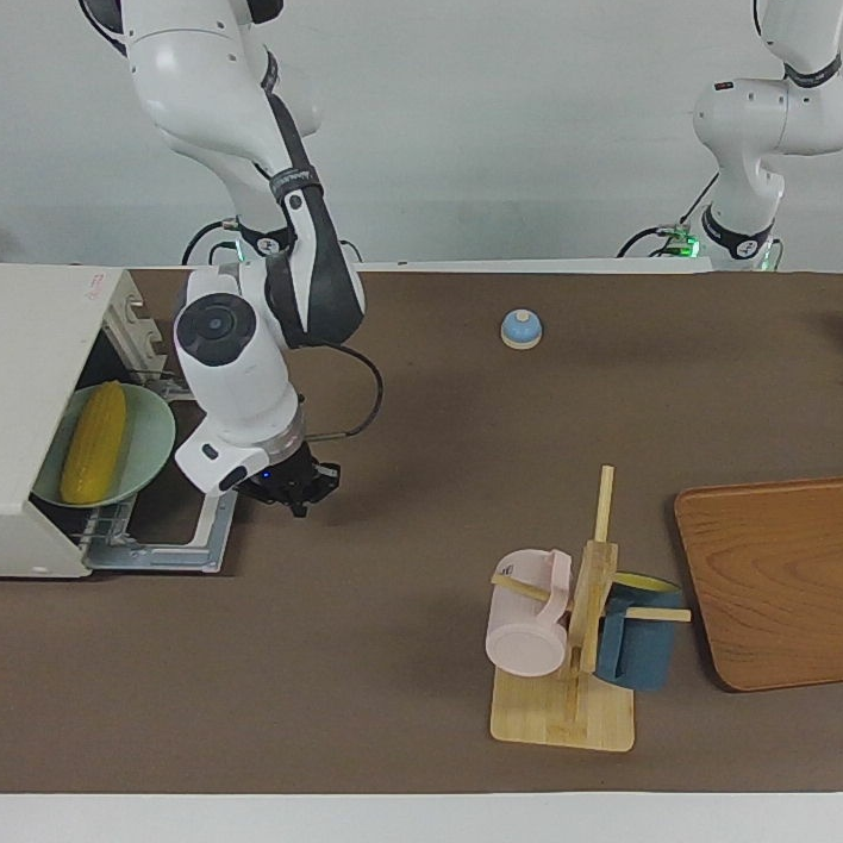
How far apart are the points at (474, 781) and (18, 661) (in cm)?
55.0
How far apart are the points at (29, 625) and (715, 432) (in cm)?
92.5
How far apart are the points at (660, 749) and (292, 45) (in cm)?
149.2
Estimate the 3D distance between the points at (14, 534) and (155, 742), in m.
0.27
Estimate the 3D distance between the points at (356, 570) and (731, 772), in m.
0.49
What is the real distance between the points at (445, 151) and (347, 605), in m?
1.22
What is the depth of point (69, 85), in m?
1.59
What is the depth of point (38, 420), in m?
0.81
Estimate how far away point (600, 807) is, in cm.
77.6
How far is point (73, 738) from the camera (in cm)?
80.8
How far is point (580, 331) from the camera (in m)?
1.17
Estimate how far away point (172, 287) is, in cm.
121.0
